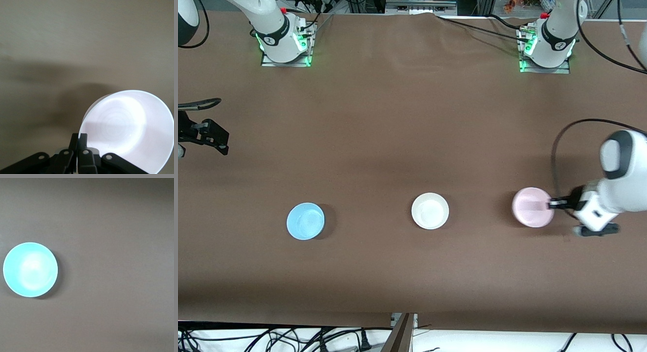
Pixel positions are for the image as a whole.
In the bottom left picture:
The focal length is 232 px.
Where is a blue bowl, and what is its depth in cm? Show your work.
Location: (30, 271)
Opposite edges: (2, 270), (58, 270)
Apparent span = 58 - 2 = 56 px
True span: about 12.3 cm
Distance from the camera = focal length * true span / apparent span = 232 * 12.3 / 56 = 51.0 cm
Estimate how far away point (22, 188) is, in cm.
54.2
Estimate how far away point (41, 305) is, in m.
0.549
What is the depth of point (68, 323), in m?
0.551
